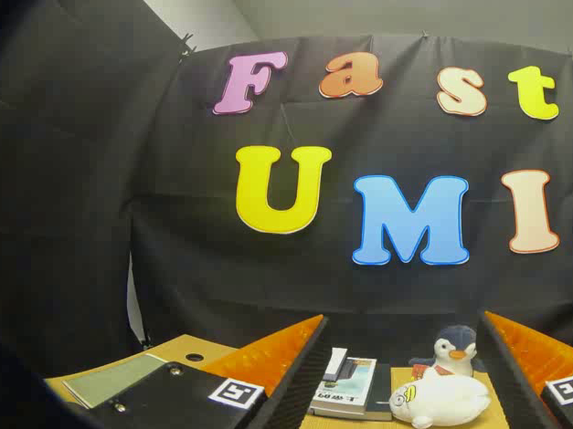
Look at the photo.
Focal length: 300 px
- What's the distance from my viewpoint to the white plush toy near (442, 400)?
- 38.1 centimetres
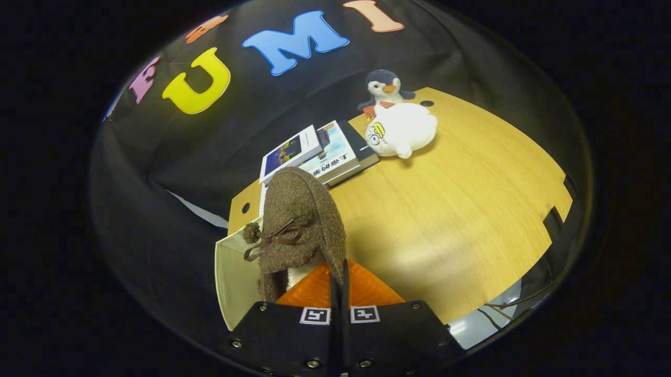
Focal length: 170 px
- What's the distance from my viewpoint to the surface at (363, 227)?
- 37.9 centimetres
